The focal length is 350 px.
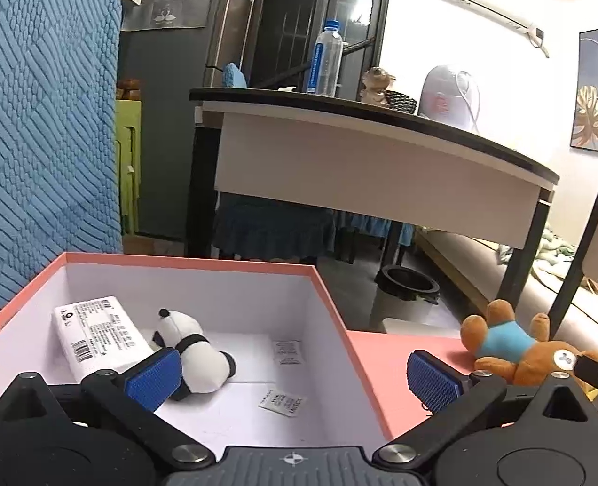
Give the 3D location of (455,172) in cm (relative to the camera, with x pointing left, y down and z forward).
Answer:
(-30.0, -13.9, 62.4)

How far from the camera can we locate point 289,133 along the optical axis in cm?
61.2

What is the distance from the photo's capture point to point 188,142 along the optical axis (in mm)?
1787

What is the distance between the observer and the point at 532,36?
2.021 meters

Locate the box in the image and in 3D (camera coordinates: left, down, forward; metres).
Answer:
[296, 312], at (0.003, 0.093, 0.469)

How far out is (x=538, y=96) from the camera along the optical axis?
7.273ft

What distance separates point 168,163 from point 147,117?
0.294 metres

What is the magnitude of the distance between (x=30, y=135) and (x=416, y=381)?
0.410 m

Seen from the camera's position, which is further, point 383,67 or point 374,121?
point 383,67

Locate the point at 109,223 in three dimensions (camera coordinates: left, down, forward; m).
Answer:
(0.293, -0.035, 0.490)

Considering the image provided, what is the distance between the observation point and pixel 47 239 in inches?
13.60

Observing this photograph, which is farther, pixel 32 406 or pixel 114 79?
pixel 114 79

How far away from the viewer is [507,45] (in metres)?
2.103

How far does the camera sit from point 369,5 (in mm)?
2178

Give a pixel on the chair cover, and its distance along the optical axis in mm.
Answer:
(15, 139), 261 mm

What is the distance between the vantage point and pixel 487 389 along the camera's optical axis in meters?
0.083

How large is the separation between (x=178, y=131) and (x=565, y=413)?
1.956 metres

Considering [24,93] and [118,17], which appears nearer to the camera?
[24,93]

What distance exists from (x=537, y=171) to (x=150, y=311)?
2.447 feet

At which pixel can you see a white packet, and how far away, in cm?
(99, 338), 32.3 cm

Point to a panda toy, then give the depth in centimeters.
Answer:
(197,356), 34.6 centimeters
